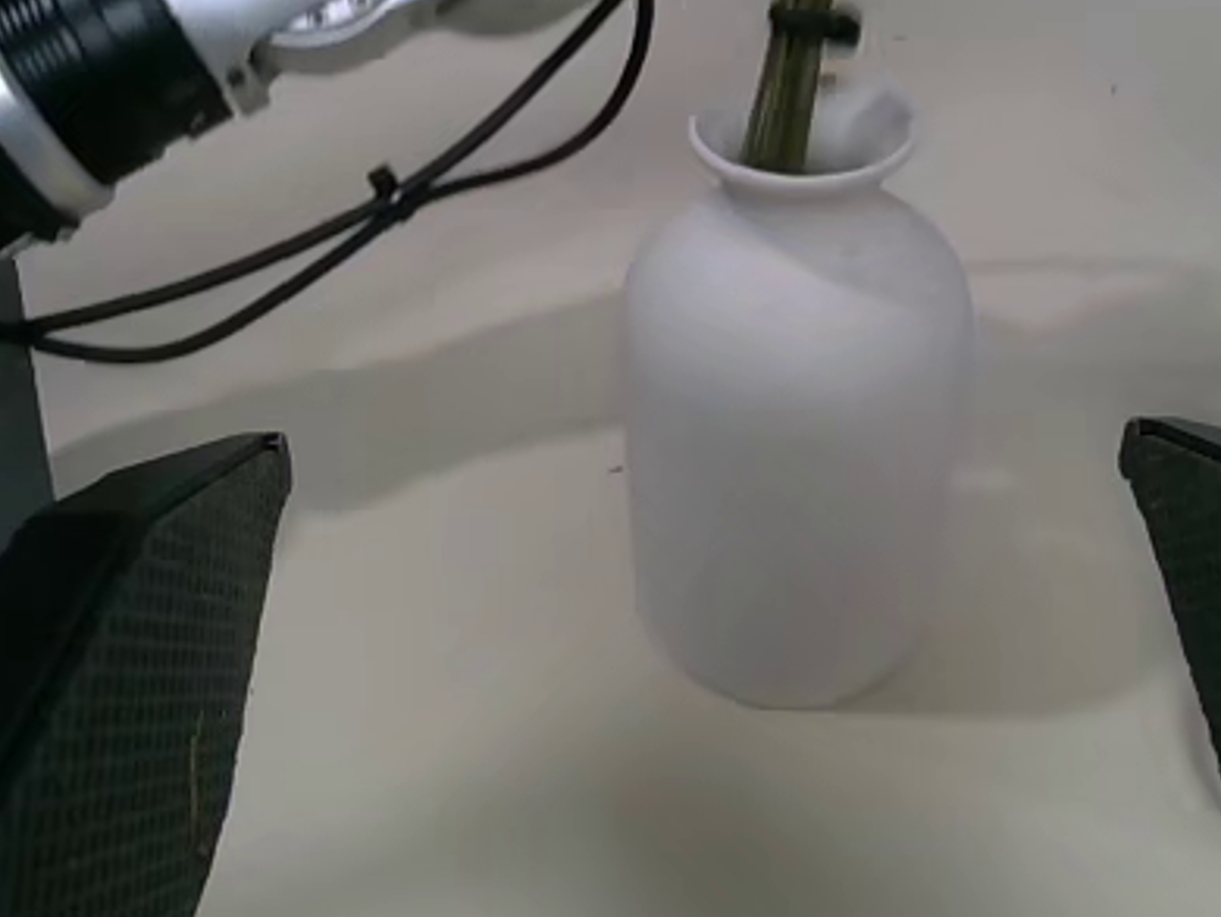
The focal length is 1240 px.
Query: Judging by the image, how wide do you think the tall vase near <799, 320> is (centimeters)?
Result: Approximately 6.9 cm
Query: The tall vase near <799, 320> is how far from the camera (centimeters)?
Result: Approximately 23.5 cm
